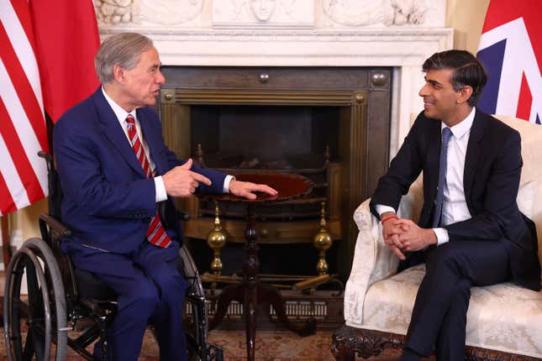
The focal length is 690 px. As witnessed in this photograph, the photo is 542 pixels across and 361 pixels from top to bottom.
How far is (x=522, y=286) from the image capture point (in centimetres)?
227

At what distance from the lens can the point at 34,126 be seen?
3.04m

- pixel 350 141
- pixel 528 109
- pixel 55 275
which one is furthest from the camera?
pixel 350 141

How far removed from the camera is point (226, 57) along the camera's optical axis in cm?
336

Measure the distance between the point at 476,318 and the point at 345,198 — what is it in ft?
5.01

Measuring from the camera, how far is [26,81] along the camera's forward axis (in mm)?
3008

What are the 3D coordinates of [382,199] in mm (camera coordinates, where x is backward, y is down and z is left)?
(-2426, 67, -395)

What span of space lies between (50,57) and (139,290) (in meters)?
1.39

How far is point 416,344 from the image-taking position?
2129mm

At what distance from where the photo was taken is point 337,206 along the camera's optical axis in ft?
12.0

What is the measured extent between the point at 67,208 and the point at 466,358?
1.38m

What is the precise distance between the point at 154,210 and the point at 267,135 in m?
1.76

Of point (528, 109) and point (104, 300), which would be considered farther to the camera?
point (528, 109)

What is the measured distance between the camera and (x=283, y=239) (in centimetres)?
362

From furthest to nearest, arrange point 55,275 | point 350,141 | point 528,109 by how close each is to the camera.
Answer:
point 350,141, point 528,109, point 55,275

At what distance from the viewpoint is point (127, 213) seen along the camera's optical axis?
7.11 ft

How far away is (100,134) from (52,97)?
96cm

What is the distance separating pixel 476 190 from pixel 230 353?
4.06ft

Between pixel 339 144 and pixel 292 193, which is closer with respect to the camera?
pixel 292 193

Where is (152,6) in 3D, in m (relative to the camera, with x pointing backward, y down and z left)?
(-3.29, -0.84, 0.57)

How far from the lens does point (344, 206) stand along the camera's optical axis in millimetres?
3646

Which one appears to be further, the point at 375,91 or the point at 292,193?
the point at 375,91

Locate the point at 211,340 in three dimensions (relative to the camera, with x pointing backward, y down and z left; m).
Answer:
(-3.02, 0.70, 0.26)
